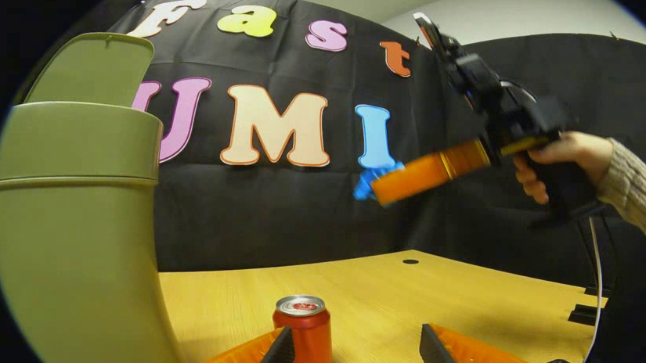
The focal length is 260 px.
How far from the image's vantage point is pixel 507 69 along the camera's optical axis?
844 millimetres

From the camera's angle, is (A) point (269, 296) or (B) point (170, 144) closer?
(A) point (269, 296)

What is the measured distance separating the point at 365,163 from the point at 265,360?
32.10 inches

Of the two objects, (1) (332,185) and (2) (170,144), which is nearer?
(2) (170,144)

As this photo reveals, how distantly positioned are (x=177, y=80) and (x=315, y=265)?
2.585 feet

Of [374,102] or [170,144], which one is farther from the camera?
[374,102]

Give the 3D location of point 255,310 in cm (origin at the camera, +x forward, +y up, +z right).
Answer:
(38.5, -25.7, -13.0)

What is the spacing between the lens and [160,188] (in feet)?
1.91

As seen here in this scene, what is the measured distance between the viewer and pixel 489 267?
2.407 ft

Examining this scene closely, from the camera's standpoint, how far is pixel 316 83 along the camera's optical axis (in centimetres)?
82.7

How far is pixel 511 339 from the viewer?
21.7cm

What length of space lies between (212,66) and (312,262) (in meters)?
0.78

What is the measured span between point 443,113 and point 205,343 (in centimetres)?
129.7

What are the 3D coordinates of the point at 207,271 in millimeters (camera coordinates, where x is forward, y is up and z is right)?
(616, -272, -335)

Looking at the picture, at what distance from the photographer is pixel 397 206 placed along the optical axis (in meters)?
0.90

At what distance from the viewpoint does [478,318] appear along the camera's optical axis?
0.31m

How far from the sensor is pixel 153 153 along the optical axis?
12.7cm

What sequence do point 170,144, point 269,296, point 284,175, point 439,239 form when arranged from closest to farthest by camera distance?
point 269,296, point 170,144, point 284,175, point 439,239

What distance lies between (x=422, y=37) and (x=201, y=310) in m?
1.67

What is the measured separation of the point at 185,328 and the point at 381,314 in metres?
0.34

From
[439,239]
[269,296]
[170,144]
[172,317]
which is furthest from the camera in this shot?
[439,239]

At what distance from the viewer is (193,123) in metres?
0.64

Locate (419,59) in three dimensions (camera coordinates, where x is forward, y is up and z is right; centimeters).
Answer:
(109.9, 74.8, 46.0)
